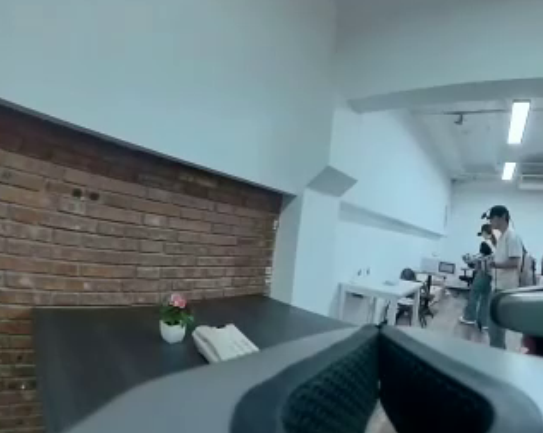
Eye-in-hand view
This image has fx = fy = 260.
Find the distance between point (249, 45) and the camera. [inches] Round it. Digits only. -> 51
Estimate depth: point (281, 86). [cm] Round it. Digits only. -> 150
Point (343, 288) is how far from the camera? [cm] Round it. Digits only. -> 232
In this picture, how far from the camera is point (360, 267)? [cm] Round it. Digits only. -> 261
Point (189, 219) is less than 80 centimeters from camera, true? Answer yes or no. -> no
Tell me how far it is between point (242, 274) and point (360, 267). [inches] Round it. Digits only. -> 59
